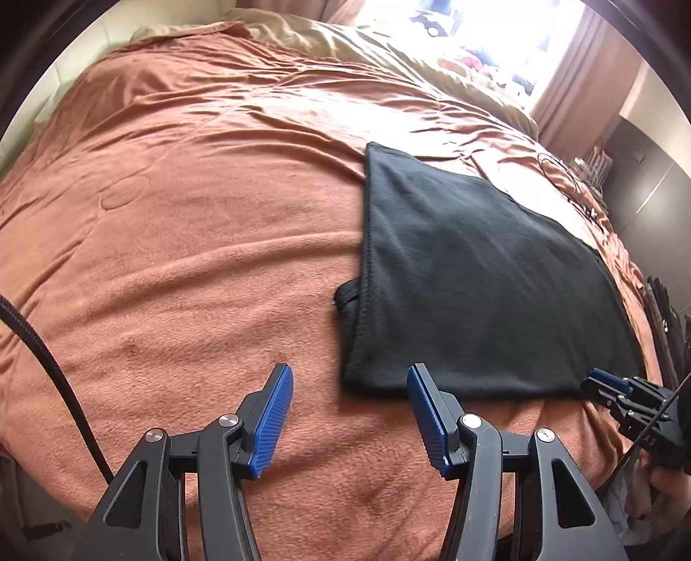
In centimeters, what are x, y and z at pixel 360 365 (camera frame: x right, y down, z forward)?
(0.6, 3.0, 11.6)

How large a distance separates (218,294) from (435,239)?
0.492 feet

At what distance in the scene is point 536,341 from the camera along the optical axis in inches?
6.04

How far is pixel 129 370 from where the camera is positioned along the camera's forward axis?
0.088 m

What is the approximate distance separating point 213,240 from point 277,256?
0.144 feet

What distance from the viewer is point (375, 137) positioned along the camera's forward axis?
0.301 meters

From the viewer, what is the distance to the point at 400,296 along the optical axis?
0.146 metres

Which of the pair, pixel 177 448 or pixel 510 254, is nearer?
pixel 177 448

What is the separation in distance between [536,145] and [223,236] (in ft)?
3.478

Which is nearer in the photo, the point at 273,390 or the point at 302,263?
the point at 273,390

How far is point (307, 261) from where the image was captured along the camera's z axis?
0.151 m

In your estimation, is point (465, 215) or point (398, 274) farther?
point (465, 215)

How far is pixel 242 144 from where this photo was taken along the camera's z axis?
0.701 feet

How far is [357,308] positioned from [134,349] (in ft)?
0.374

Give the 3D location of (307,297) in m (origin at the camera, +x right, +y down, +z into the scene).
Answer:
(-0.020, 0.000, 0.135)

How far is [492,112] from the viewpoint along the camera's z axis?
2.335 feet

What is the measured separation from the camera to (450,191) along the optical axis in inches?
9.37

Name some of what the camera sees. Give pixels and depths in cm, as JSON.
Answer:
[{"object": "black garment", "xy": [475, 276], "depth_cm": 17.3}, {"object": "orange-brown blanket", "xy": [194, 215], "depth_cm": 15.1}]
